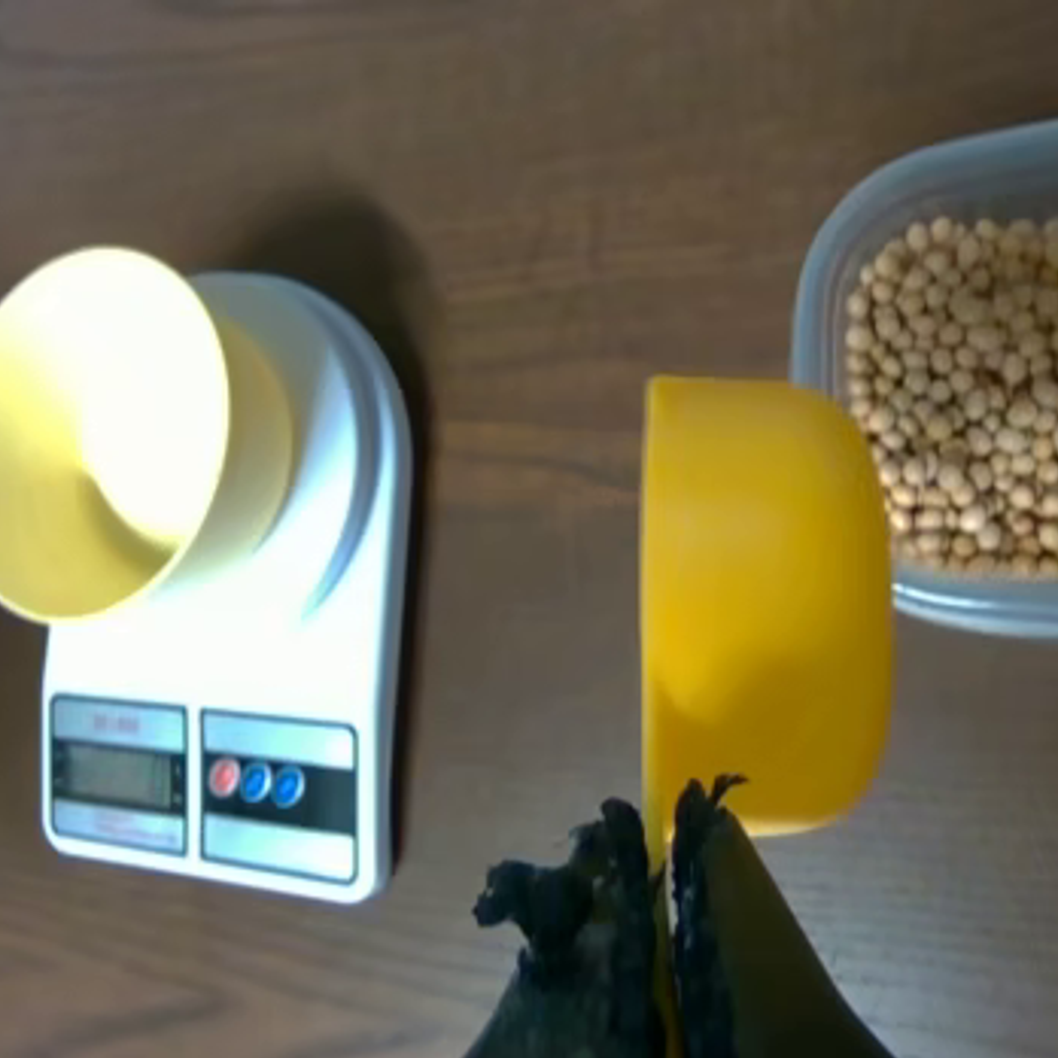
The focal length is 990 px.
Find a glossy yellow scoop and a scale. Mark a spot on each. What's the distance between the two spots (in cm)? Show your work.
Glossy yellow scoop: at (767, 542), depth ≈ 10.9 cm
Scale: at (220, 694), depth ≈ 35.2 cm
Gap in the image plane ≈ 17.1 cm
Depth gap = 35.2 − 10.9 = 24.3 cm
Total distance = √(gap in the image plane² + depth gap²) = √(17.1² + 24.3²) = 29.7 cm
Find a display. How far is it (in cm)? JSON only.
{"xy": [126, 776], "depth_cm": 36.7}
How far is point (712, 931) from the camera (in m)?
0.071
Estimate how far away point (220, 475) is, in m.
0.287
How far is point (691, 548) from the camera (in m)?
0.109
